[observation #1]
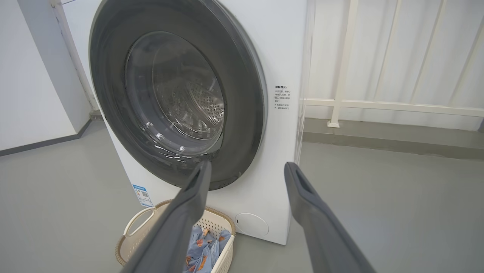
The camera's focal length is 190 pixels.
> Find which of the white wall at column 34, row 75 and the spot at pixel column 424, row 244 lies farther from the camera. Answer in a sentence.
Comparing how far the white wall at column 34, row 75 and the spot at pixel column 424, row 244 are from the camera, the farther is the white wall at column 34, row 75.
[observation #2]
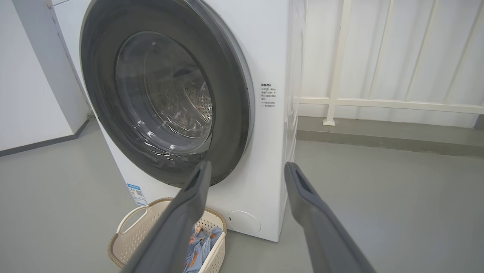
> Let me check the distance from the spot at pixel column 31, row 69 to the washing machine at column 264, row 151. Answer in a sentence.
The distance from the spot at pixel column 31, row 69 to the washing machine at column 264, row 151 is 155.0 cm.
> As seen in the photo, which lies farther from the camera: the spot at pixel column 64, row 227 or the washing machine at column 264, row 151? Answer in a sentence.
Checking the spot at pixel column 64, row 227 against the washing machine at column 264, row 151, the farther from the camera turns out to be the spot at pixel column 64, row 227.
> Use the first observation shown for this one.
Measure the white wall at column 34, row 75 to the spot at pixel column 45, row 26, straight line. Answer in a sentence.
The distance separating the white wall at column 34, row 75 and the spot at pixel column 45, row 26 is roughly 33.7 cm.
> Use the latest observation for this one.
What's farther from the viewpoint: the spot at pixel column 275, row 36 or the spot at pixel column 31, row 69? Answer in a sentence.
Looking at the spot at pixel column 275, row 36 and the spot at pixel column 31, row 69, the one further back is the spot at pixel column 31, row 69.
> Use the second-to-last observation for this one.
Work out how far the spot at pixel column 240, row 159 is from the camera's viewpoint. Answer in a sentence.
Seen from the camera, the spot at pixel column 240, row 159 lies at a depth of 38.9 cm.
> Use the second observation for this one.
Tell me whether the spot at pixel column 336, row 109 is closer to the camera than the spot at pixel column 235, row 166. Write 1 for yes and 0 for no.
0
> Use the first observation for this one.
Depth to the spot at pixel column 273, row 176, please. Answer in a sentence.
The spot at pixel column 273, row 176 lies at roughly 43.3 cm from the camera.
